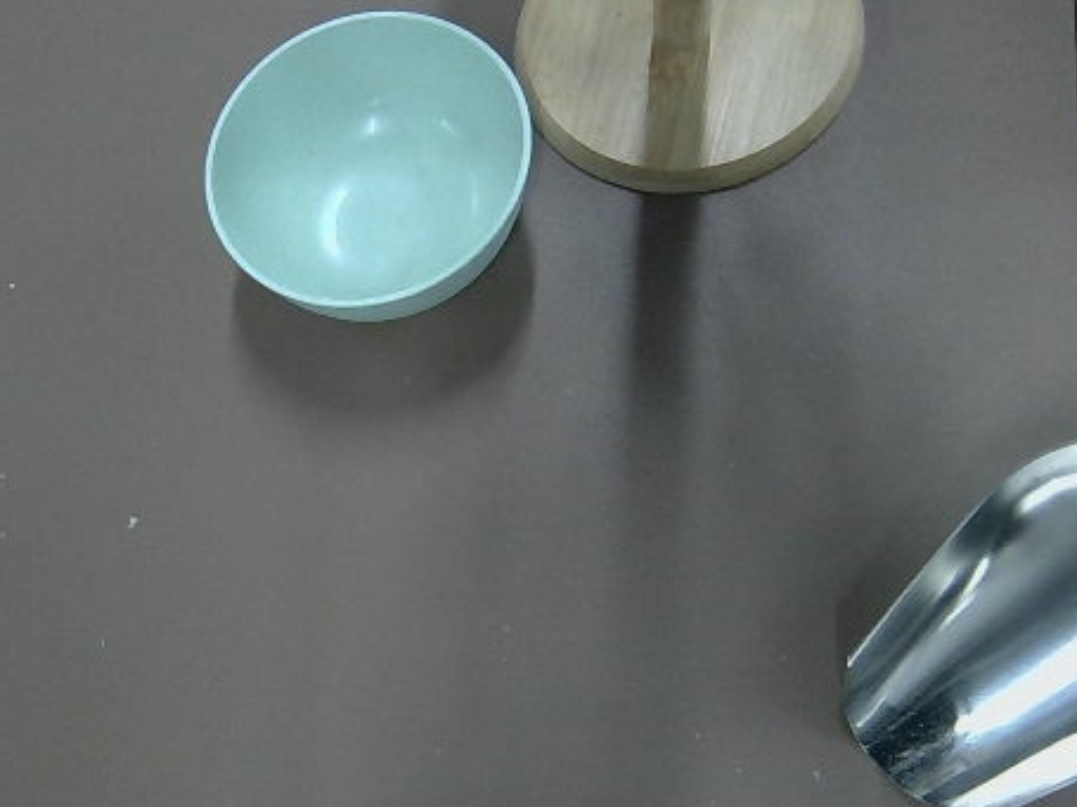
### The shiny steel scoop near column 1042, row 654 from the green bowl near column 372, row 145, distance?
13 inches

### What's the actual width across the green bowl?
5 inches

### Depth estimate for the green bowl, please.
19 inches

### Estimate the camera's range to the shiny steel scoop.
15 inches

